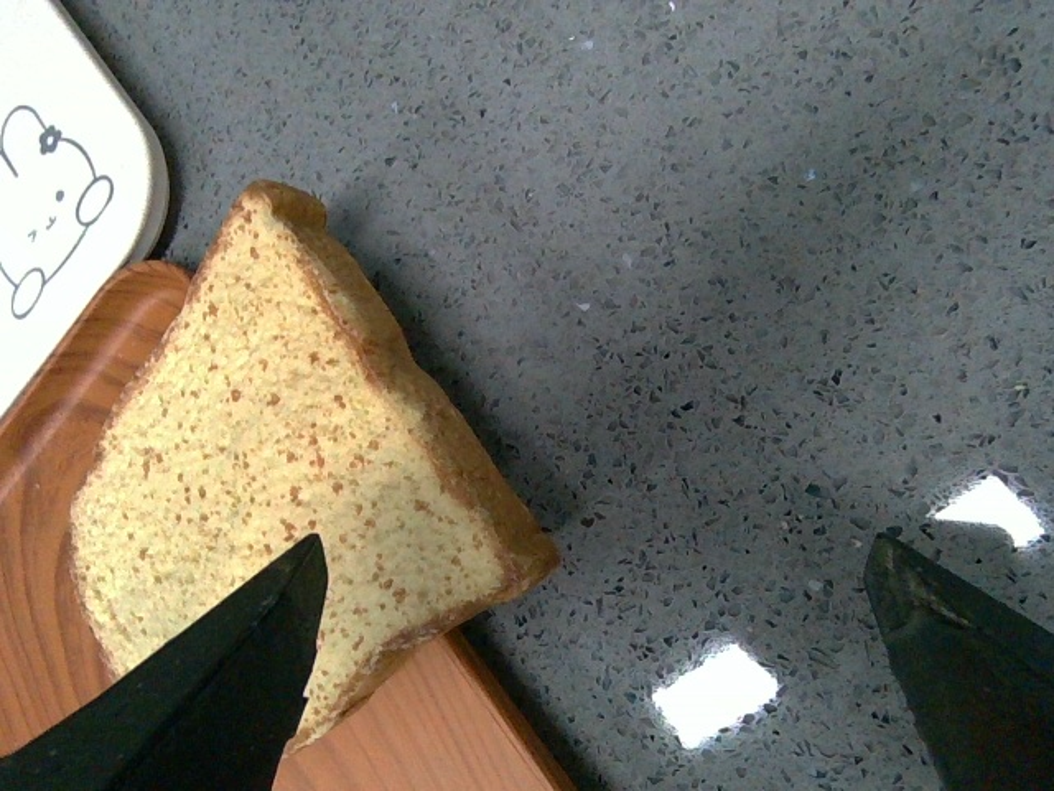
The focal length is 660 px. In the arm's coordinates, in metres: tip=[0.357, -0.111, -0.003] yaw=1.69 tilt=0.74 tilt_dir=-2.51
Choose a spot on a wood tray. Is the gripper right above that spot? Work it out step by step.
Wood tray: pixel (40, 514)
Where the gripper would land: (663, 524)
Error right in the image ≈ -0.221 m
Error up in the image ≈ -0.007 m
Image right, in the arm's axes = (cos(yaw), sin(yaw)) = (cos(1.69), sin(1.69)) = (-0.119, 0.993)
Image up, in the arm's axes = (-sin(yaw), cos(yaw)) = (-0.993, -0.119)
Move = error right × image right + error up × image up = -0.221 × (-0.119, 0.993) + (-0.007) × (-0.993, -0.119) = (0.033, -0.219) m
New position = tip + move = (0.357, -0.111) + (0.033, -0.219) = (0.390, -0.330) m
Distance to move = √(0.033² + (-0.219)²) = 0.221 m
Lined up (within 0.02 m)? 0.221 ≥ 0.02, so no
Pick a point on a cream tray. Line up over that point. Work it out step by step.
Cream tray: pixel (66, 183)
Where the gripper would land: (663, 524)
Error right in the image ≈ -0.214 m
Error up in the image ≈ 0.114 m
Image right, in the arm's axes = (cos(yaw), sin(yaw)) = (cos(1.69), sin(1.69)) = (-0.119, 0.993)
Image up, in the arm's axes = (-sin(yaw), cos(yaw)) = (-0.993, -0.119)
Move = error right × image right + error up × image up = -0.214 × (-0.119, 0.993) + 0.114 × (-0.993, -0.119) = (-0.088, -0.226) m
New position = tip + move = (0.357, -0.111) + (-0.088, -0.226) = (0.269, -0.337) m
Distance to move = √((-0.088)² + (-0.226)²) = 0.243 m
Lined up before moving (within 0.02 m)? 0.243 ≥ 0.02, so no
